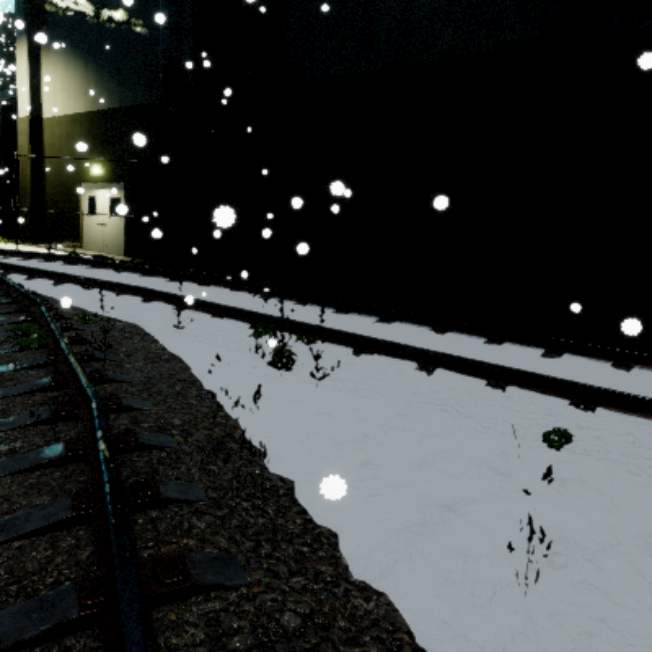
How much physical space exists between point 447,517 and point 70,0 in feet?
73.1

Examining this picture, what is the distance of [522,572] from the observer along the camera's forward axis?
2.79 meters

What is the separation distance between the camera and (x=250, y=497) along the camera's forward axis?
332 centimetres

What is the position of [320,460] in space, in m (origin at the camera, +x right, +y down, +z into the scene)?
(-0.03, 0.99, 3.96)

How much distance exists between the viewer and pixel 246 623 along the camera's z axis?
2271mm

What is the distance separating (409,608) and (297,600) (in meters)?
0.53

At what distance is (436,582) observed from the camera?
8.90 ft

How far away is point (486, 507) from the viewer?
339cm

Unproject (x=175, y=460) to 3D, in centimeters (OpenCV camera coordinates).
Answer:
(-101, 90, 365)

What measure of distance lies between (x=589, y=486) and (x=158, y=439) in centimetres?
311

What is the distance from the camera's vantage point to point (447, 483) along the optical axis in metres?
3.70

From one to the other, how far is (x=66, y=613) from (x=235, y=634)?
672 millimetres

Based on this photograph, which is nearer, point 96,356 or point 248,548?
point 248,548

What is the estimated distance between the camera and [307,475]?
3.75m

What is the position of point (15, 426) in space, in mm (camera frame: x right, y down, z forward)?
(-2287, 729, 4034)

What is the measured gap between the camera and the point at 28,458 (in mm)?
3509

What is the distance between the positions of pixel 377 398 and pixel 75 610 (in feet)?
11.6

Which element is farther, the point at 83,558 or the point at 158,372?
the point at 158,372

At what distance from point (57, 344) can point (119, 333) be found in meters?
1.46

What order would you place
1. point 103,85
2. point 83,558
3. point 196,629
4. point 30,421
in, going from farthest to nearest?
point 103,85
point 30,421
point 83,558
point 196,629

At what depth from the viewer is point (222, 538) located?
2841mm

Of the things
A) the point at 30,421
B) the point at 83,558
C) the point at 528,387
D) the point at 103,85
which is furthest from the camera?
the point at 103,85

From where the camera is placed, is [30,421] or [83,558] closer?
[83,558]
